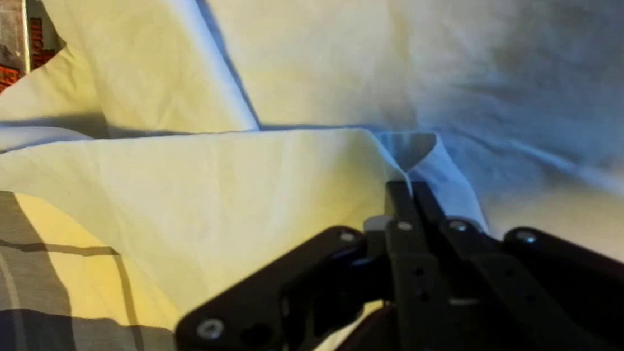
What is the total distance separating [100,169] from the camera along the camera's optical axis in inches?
9.81

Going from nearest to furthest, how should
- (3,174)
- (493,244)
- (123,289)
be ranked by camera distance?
(493,244), (3,174), (123,289)

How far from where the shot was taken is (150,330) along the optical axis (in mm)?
401

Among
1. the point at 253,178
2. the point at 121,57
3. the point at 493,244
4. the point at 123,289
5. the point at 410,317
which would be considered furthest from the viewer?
the point at 123,289

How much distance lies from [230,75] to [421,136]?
0.339 feet

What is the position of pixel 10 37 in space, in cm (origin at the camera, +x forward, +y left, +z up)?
(32.5, 23.1, 10.7)

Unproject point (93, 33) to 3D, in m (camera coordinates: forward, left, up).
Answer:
(0.248, 0.129, 0.084)

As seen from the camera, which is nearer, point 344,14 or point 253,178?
point 344,14

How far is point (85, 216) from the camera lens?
0.294m

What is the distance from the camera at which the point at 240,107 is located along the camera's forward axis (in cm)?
21.4

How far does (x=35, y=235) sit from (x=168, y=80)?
0.909 feet

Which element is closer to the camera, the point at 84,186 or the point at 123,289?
the point at 84,186

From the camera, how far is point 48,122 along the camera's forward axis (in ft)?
1.118

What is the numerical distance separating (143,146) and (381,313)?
0.613ft

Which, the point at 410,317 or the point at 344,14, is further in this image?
the point at 344,14

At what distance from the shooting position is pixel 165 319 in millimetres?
388

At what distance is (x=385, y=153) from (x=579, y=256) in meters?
0.094

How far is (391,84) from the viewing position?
191 mm

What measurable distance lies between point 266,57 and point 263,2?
0.026 metres

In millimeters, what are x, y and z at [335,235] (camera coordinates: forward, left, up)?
(120, -7, -18)

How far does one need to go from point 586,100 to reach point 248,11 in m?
0.159

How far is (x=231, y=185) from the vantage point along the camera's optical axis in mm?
220

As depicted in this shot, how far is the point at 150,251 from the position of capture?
0.255m
